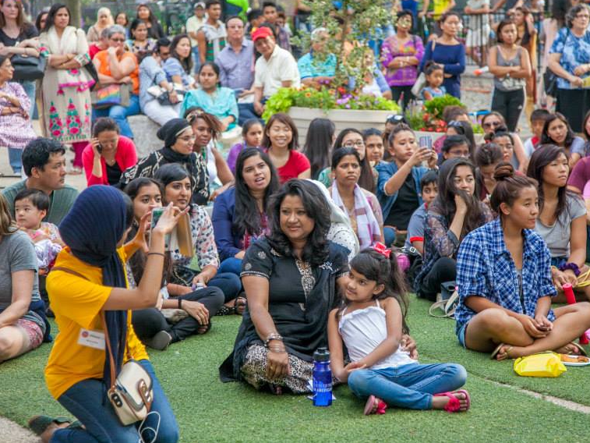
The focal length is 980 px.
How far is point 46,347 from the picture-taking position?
249 inches

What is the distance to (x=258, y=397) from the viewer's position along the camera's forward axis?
5323 mm

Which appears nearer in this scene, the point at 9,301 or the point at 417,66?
the point at 9,301

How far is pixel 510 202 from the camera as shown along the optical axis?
593 cm

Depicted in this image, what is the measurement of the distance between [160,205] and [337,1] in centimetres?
585

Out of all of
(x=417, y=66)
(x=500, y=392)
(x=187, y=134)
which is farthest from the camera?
(x=417, y=66)

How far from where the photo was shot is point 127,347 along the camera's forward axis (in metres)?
4.60

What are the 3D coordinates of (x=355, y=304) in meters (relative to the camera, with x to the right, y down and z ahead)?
(0.33, 0.45, 5.35)

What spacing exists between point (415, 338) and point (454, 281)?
2.97 feet

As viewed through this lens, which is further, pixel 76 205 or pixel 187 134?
pixel 187 134

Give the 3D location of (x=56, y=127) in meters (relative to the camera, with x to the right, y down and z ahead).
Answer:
(-2.92, -1.15, 12.06)

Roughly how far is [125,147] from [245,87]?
194 inches

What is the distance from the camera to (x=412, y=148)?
28.3ft

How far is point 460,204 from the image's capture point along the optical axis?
7323mm

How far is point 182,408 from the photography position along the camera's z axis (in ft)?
16.9

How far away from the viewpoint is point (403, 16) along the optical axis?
45.9 feet

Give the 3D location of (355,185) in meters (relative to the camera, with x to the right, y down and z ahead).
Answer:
(0.46, -0.28, 7.46)

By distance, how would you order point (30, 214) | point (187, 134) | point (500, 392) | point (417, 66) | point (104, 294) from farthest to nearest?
point (417, 66)
point (187, 134)
point (30, 214)
point (500, 392)
point (104, 294)

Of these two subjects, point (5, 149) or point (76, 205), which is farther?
point (5, 149)

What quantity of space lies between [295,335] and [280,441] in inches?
38.3

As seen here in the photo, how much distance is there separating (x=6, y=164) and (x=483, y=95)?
8.25 m

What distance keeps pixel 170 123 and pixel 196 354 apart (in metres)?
2.67

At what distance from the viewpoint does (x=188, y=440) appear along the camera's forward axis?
15.2 feet
